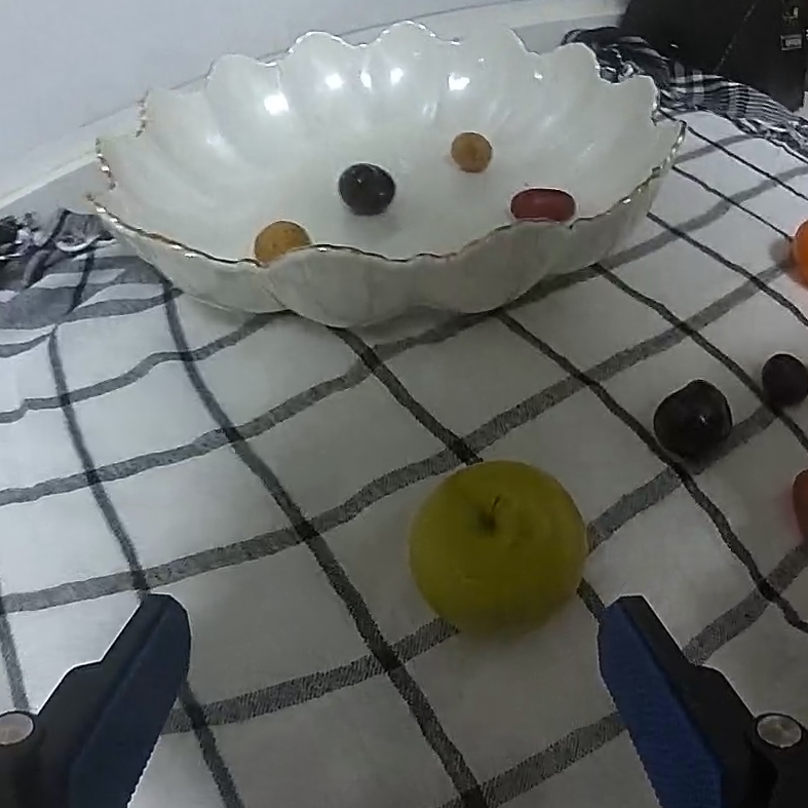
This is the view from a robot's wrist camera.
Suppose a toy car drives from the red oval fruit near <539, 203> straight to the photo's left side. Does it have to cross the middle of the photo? yes
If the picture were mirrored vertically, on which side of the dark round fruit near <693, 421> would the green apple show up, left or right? left
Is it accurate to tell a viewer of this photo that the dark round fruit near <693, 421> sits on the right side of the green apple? yes
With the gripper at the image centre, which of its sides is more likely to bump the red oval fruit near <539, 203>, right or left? right
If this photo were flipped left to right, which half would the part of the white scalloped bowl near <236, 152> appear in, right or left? right
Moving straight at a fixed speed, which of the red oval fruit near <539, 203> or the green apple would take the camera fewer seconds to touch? the green apple
